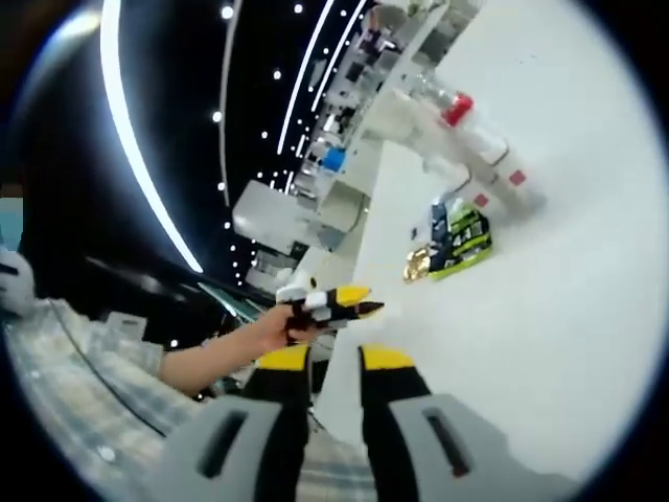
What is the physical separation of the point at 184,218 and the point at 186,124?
1.614 meters

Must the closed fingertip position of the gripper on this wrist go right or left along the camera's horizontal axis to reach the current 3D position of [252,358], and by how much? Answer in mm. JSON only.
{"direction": "left", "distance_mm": 149}

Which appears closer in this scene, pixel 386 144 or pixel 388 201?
pixel 388 201

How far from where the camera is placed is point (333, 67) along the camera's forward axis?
13.246ft

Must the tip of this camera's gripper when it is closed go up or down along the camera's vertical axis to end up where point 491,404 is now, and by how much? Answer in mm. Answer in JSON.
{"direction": "down", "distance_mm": 84}

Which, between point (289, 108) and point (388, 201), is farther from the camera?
point (289, 108)

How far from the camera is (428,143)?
0.186m

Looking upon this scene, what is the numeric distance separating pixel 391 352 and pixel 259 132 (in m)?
4.992

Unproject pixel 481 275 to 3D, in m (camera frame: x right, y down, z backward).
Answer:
(0.168, 0.031, -0.210)

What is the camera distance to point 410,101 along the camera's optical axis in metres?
0.162

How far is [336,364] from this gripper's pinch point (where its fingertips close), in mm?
426

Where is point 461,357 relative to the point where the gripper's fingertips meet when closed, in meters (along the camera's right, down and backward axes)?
(0.125, 0.062, -0.059)

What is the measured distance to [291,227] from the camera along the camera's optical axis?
4.468 metres

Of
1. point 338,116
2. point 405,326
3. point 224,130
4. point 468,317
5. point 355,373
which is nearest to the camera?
point 468,317

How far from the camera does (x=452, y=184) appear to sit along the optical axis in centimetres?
18.6

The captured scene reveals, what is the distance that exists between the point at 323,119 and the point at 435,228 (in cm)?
559.4

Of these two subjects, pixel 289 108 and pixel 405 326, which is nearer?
pixel 405 326

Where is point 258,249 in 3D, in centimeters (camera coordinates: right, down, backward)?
(-187.0, 1.2, -515.0)

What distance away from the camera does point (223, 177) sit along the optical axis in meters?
3.490

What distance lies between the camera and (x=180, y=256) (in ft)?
9.417

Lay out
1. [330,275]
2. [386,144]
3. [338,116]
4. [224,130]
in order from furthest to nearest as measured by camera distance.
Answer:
[338,116] → [224,130] → [330,275] → [386,144]

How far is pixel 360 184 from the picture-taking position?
2.929 meters

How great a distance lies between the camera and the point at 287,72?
11.317 feet

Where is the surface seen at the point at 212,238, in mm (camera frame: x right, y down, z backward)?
(-2700, -220, -4302)

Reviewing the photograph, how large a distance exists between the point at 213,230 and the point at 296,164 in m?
2.621

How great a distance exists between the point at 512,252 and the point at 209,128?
11.970 feet

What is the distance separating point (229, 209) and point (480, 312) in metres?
5.063
